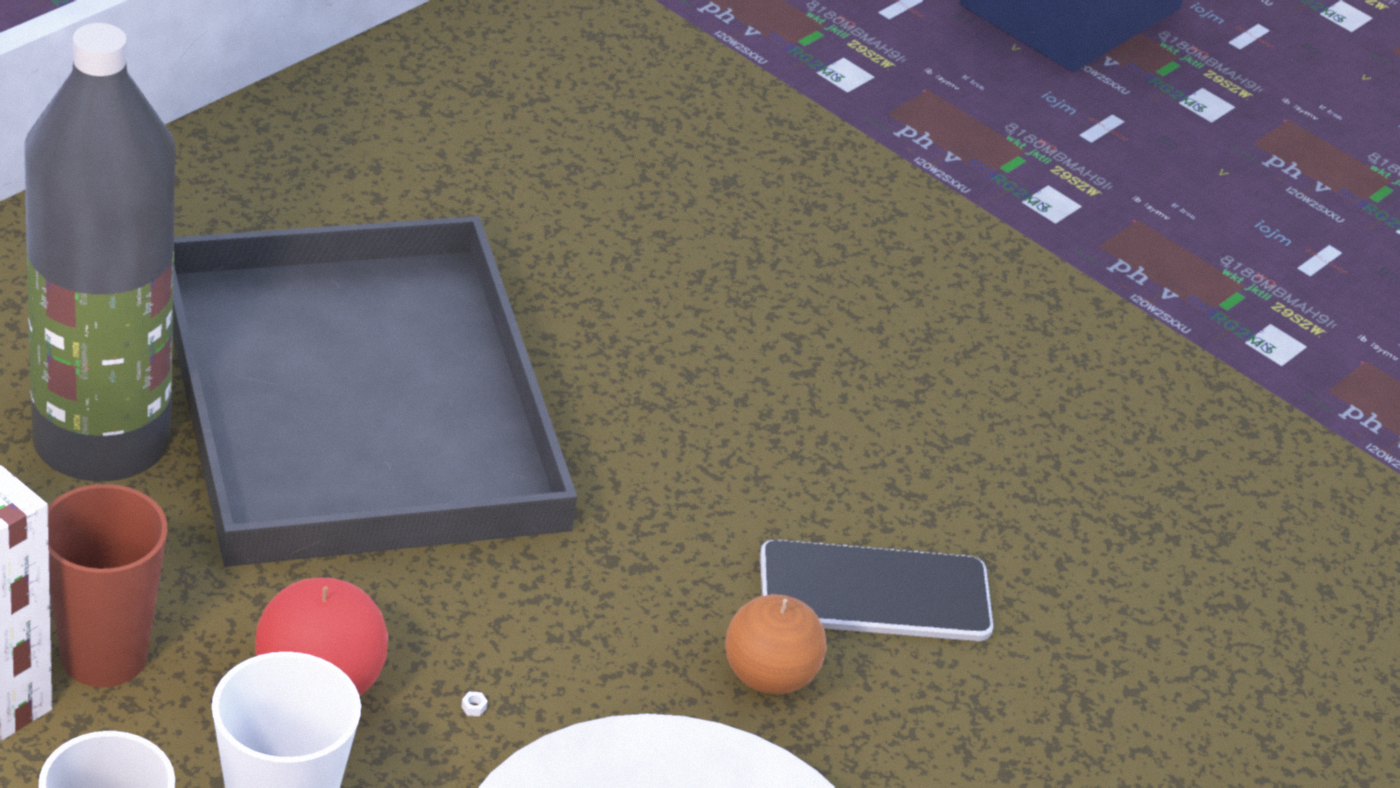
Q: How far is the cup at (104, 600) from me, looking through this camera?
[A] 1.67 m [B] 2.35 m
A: [A]
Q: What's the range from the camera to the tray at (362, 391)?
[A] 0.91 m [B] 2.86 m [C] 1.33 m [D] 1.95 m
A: [D]
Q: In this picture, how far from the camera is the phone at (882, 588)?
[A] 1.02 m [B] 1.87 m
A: [B]
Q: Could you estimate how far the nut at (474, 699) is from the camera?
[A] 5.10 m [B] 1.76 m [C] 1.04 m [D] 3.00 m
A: [B]
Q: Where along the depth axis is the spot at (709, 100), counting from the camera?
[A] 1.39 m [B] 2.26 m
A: [B]
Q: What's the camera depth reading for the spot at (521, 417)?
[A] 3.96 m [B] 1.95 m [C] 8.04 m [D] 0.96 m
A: [B]
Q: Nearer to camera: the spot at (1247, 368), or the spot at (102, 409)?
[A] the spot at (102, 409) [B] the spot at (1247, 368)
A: [A]
